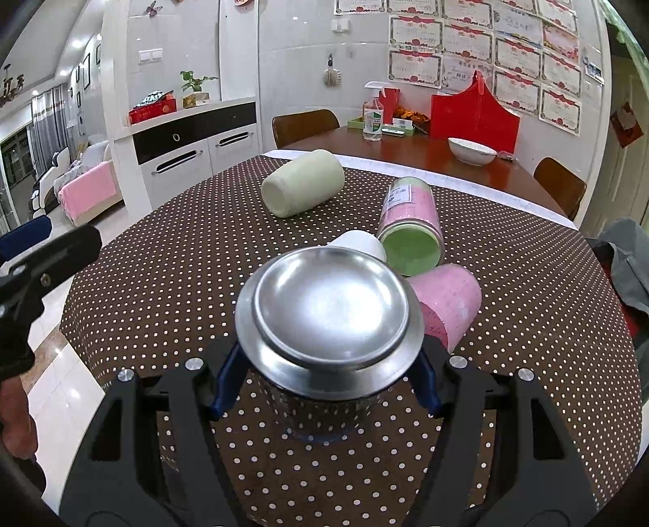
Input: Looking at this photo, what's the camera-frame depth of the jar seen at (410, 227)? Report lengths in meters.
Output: Around 0.210 meters.
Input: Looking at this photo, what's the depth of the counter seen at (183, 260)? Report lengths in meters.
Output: Around 0.264 meters.
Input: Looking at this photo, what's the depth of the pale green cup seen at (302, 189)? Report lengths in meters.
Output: Around 0.310 meters.
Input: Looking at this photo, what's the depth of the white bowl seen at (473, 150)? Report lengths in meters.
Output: Around 0.585 meters.
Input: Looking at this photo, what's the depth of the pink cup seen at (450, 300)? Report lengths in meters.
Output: Around 0.147 meters.
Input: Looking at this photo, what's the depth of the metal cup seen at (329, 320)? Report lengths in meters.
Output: Around 0.073 meters.
